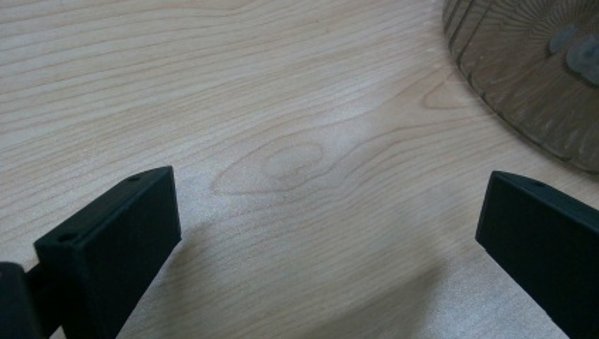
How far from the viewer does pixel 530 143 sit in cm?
13.2

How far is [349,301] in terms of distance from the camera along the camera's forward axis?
95mm

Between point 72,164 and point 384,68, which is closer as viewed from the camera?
point 72,164

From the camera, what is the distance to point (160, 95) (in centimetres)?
12.7

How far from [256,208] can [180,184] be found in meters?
0.029

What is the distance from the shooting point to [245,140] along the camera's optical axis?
120mm

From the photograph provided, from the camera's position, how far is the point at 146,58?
0.136 meters

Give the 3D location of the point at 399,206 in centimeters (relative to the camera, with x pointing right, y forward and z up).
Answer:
(3.6, 11.2, -1.4)

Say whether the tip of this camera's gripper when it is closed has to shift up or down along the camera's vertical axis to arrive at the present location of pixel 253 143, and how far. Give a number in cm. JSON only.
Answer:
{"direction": "up", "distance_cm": 1.8}

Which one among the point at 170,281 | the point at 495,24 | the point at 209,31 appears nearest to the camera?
the point at 170,281

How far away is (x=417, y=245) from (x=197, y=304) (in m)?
0.074

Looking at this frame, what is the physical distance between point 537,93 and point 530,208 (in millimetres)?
74

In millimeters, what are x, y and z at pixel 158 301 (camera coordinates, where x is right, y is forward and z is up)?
(-42, 91, -39)

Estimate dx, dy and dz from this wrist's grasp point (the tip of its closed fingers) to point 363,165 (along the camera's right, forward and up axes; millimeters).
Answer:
(15, 6, 9)

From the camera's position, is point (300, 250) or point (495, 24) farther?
point (495, 24)

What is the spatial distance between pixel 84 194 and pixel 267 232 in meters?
0.064

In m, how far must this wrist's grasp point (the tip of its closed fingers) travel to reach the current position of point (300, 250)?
0.025

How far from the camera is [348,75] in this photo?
0.466ft

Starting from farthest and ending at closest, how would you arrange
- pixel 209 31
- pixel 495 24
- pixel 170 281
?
1. pixel 209 31
2. pixel 495 24
3. pixel 170 281

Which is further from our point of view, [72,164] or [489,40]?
[489,40]

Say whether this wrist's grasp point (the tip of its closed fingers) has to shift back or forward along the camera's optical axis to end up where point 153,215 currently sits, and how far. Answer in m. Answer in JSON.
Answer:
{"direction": "back", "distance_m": 0.039}

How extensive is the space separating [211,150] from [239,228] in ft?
0.109

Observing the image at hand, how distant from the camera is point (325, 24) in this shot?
15.9 cm

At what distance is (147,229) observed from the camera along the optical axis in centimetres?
7.2

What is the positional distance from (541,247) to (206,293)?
0.089 m

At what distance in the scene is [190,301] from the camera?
9.1 cm

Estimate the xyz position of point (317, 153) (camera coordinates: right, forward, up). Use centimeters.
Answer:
(0.7, 12.0, 0.7)
